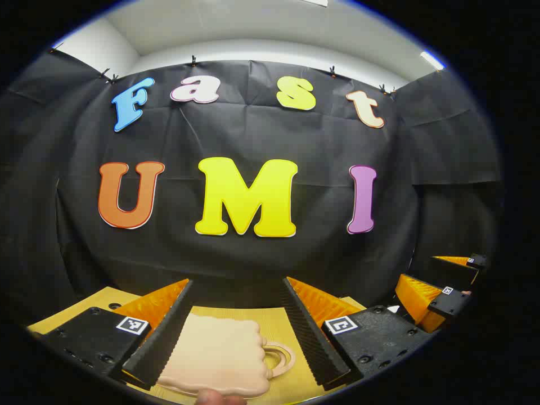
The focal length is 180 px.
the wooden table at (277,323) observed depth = 49.7 centimetres
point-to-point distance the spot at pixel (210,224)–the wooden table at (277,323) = 46.5 centimetres
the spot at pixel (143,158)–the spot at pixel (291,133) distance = 59.6 centimetres
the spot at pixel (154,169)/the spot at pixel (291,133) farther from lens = the spot at pixel (291,133)
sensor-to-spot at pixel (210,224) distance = 57.0 centimetres
